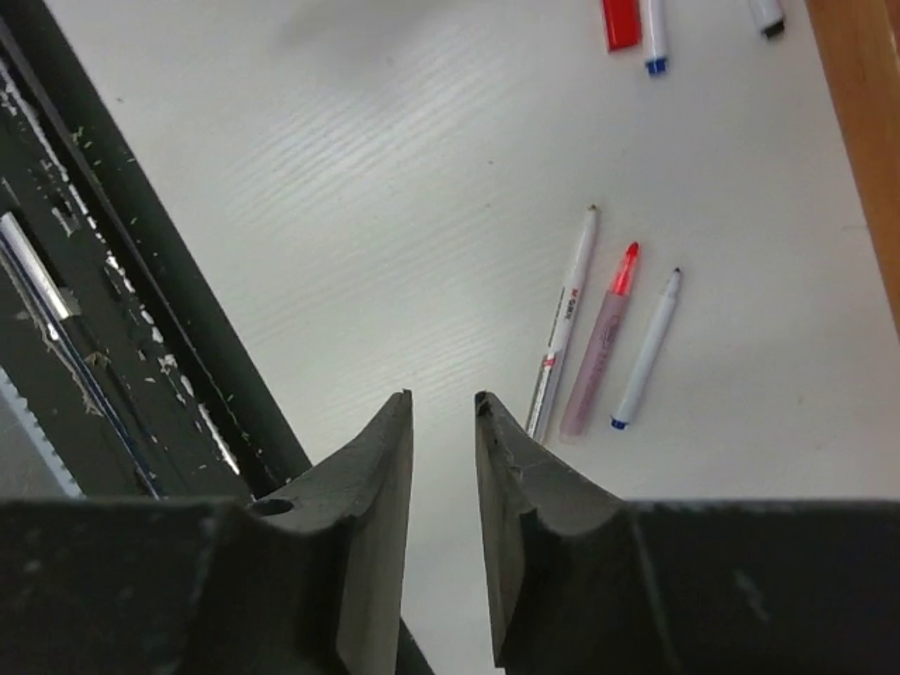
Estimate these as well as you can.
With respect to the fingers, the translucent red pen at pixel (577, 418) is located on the right.
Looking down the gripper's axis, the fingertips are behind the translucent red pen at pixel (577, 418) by 2.5 in.
